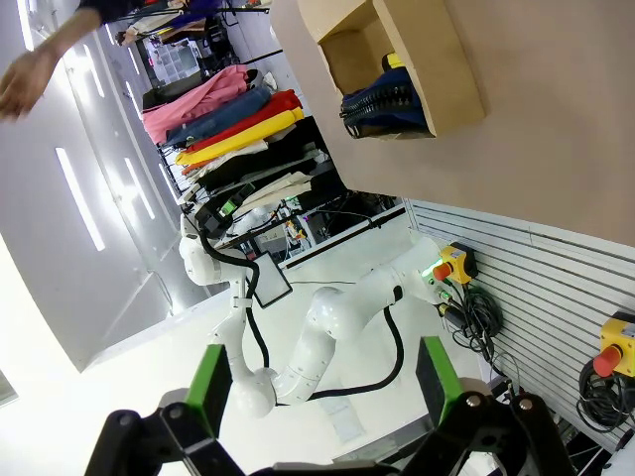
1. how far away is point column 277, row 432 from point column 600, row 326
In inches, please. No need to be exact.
That's roughly 86in.
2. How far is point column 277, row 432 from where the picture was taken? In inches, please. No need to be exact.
86in, roughly.
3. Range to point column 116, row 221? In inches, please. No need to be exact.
I'd estimate 145in.
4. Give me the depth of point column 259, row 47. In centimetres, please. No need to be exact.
I'd estimate 461cm.
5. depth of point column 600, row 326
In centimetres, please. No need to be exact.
Point column 600, row 326 sits about 48cm away.
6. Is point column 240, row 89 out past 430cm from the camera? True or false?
false
